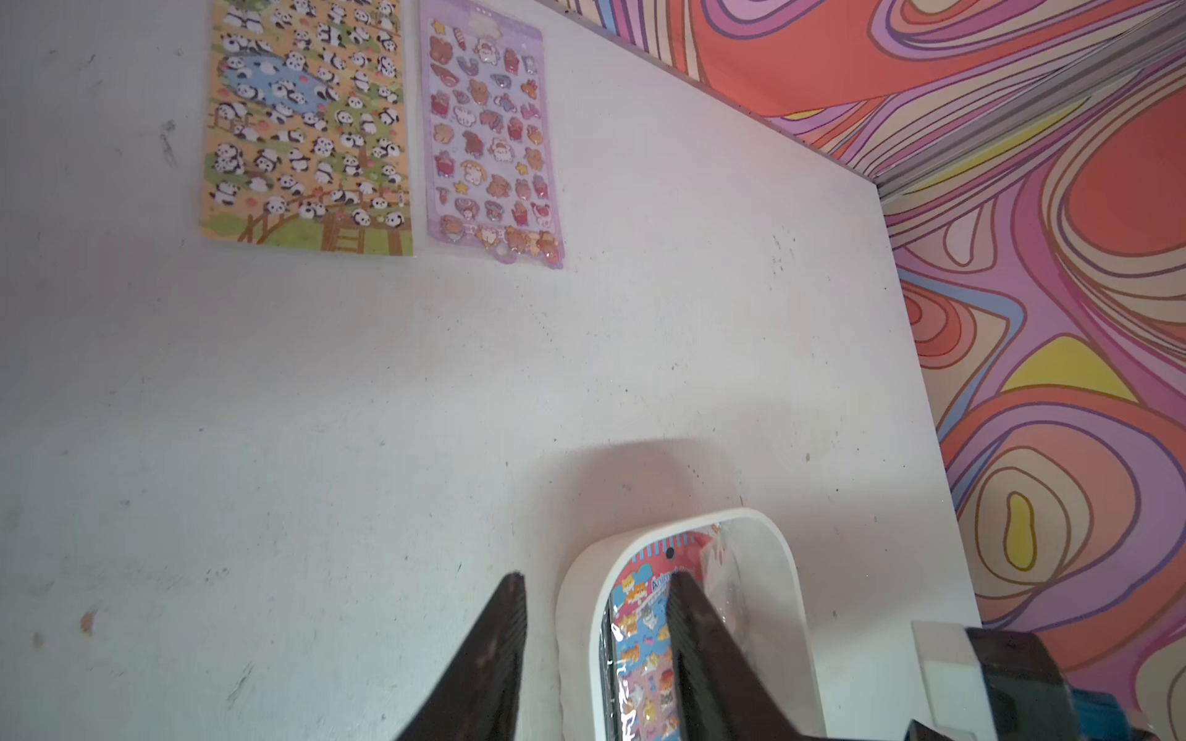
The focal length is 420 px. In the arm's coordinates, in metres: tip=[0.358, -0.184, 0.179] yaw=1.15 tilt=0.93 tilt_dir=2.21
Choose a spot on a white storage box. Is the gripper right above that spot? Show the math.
White storage box: pixel (780, 649)
Where the gripper would land: (432, 545)
Error right in the image ≈ 0.233 m
Error up in the image ≈ -0.073 m
Image right, in the arm's axes = (cos(yaw), sin(yaw)) = (cos(1.15), sin(1.15)) = (0.408, 0.913)
Image up, in the arm's axes = (-sin(yaw), cos(yaw)) = (-0.913, 0.408)
Move = error right × image right + error up × image up = 0.233 × (0.408, 0.913) + (-0.073) × (-0.913, 0.408) = (0.162, 0.183) m
New position = tip + move = (0.358, -0.184) + (0.162, 0.183) = (0.520, -0.001) m
Distance to move = √(0.162² + 0.183²) = 0.244 m
Lined up (within 0.02 m)? 0.244 ≥ 0.02, so no
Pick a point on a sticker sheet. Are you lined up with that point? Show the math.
Sticker sheet: pixel (306, 127)
Where the gripper would land: (432, 545)
Error right in the image ≈ -0.092 m
Error up in the image ≈ 0.214 m
Image right, in the arm's axes = (cos(yaw), sin(yaw)) = (cos(1.15), sin(1.15)) = (0.408, 0.913)
Image up, in the arm's axes = (-sin(yaw), cos(yaw)) = (-0.913, 0.408)
Move = error right × image right + error up × image up = -0.092 × (0.408, 0.913) + 0.214 × (-0.913, 0.408) = (-0.233, 0.003) m
New position = tip + move = (0.358, -0.184) + (-0.233, 0.003) = (0.125, -0.181) m
Distance to move = √((-0.233)² + 0.003²) = 0.233 m
Lined up (within 0.02 m)? 0.233 ≥ 0.02, so no
